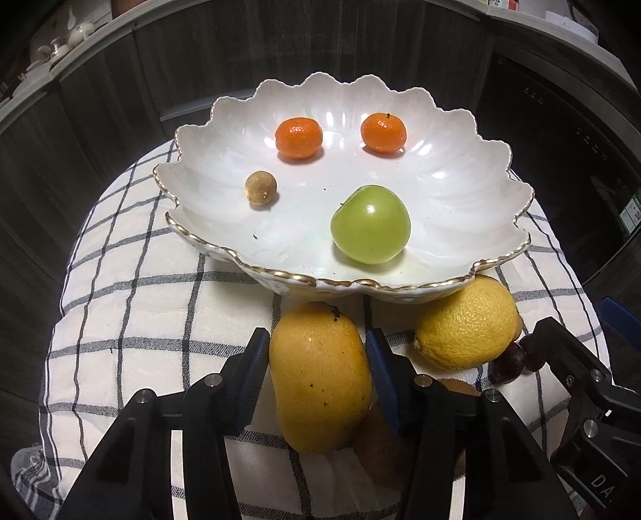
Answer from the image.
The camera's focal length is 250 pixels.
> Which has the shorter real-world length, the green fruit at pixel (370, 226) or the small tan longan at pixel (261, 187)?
the small tan longan
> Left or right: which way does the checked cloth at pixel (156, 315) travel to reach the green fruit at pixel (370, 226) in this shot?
right
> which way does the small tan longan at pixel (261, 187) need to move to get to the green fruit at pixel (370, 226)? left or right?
right
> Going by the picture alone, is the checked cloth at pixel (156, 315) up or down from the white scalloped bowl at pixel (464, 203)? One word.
down
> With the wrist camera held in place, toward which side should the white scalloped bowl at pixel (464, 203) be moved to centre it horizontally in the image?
left
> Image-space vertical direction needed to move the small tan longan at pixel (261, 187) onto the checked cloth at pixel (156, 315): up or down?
down
